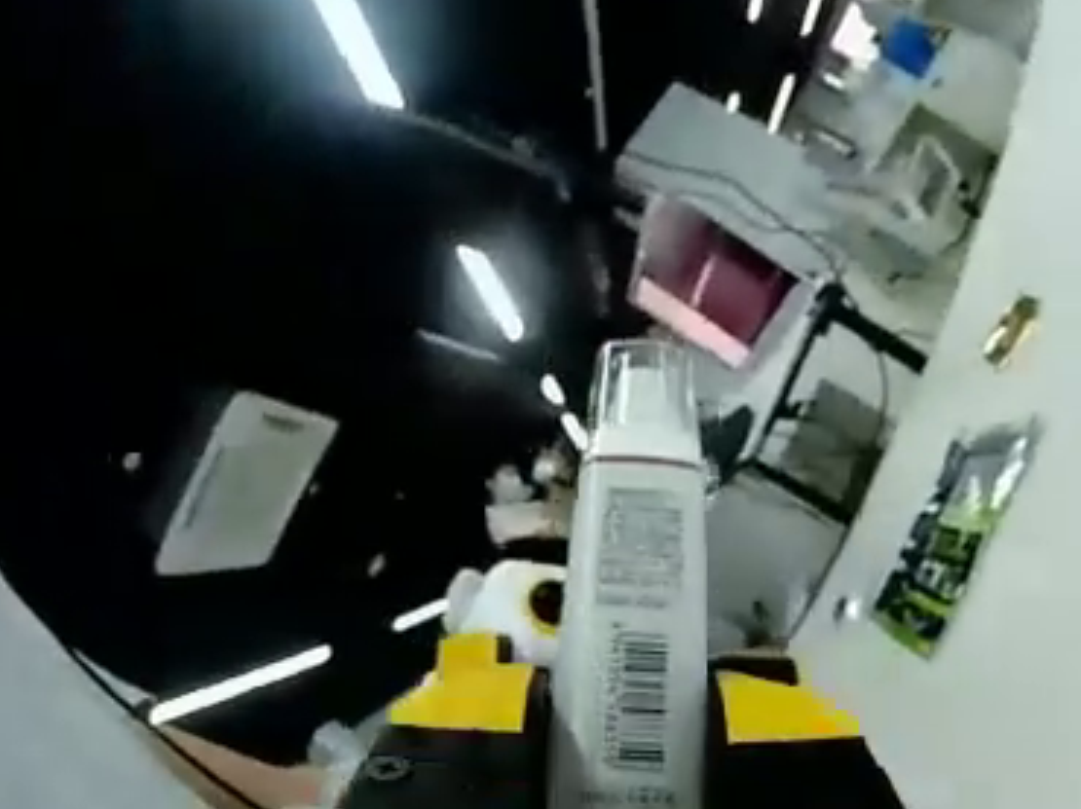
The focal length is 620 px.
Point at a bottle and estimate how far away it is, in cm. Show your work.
Pixel: (632, 608)
Edges: (566, 594), (707, 598)
Size in the image = sqrt((707 - 566)**2 + (598 - 594)**2) = 141 px
True size ~ 2.6 cm
Distance from the camera = focal length * true size / size in the image = 620 * 2.6 / 141 = 11.4 cm
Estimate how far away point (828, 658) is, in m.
0.41
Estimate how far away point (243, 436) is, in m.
2.27
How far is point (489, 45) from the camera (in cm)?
273.8
